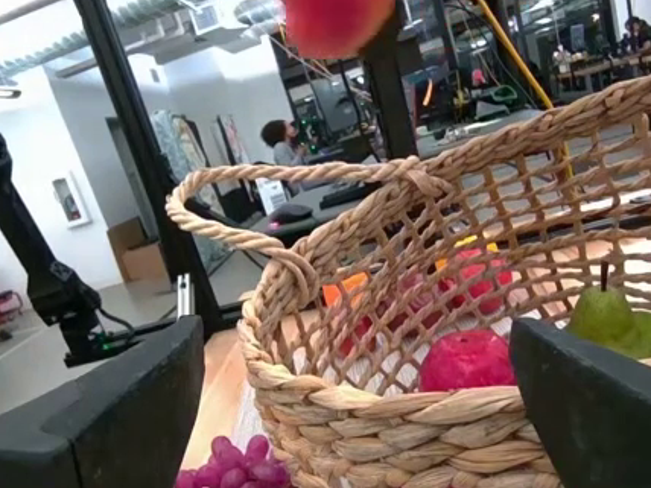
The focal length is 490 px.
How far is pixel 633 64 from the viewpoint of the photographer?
16.060 feet

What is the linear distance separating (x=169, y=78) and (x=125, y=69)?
5241 millimetres

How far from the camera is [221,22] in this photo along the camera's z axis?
17.465 ft

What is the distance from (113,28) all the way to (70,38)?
16.311 feet

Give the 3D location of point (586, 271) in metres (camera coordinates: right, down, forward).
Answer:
(0.180, 0.019, 0.344)

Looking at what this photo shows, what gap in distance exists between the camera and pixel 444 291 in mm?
375

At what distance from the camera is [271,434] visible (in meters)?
0.193

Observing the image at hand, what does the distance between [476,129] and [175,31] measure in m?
4.973

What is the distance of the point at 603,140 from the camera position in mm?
306

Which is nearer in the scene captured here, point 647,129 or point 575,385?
point 575,385

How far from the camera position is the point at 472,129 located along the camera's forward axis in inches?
51.97

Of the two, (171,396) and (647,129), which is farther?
(647,129)

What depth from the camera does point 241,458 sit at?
38.0cm

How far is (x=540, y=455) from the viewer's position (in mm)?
115

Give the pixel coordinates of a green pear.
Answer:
(624,327)

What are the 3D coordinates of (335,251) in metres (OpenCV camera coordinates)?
(0.006, 0.005, 0.316)

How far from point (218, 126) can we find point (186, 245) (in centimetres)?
493.0

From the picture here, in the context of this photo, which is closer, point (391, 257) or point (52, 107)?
point (391, 257)
